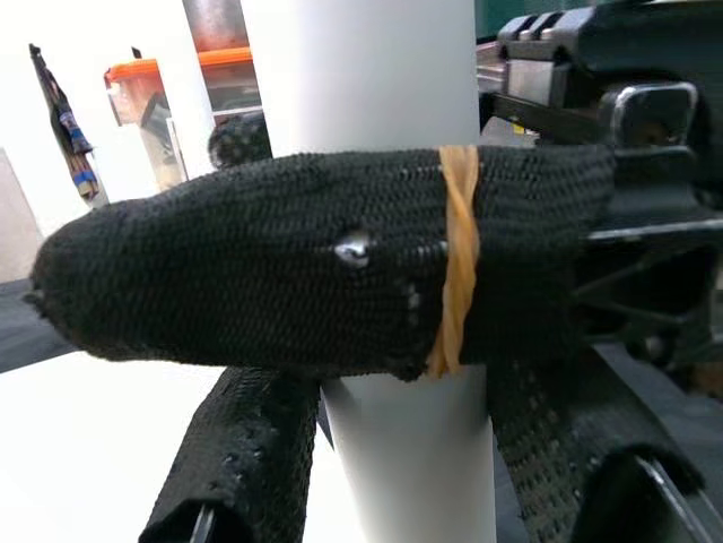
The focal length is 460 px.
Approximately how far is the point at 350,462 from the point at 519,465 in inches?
1.32

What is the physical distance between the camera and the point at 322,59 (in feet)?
0.201

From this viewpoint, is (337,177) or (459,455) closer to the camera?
(337,177)

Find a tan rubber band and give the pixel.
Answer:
(451, 259)

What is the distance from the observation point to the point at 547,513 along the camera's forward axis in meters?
0.062

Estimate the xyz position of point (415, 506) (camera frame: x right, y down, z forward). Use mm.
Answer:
(10, 45, 88)

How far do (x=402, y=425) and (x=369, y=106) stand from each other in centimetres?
5.2

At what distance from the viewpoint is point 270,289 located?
0.182 feet

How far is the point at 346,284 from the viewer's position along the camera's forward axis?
0.172 feet

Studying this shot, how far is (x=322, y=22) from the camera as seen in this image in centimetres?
6.0

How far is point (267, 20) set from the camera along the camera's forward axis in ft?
0.211

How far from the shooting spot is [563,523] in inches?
2.30

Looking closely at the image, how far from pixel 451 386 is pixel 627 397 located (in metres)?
0.026

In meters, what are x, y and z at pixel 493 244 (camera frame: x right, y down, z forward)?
(0.014, -0.003, 0.052)

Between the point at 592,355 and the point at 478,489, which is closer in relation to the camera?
the point at 592,355

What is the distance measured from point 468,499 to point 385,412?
0.093 feet

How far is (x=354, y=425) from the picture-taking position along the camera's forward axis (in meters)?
0.084
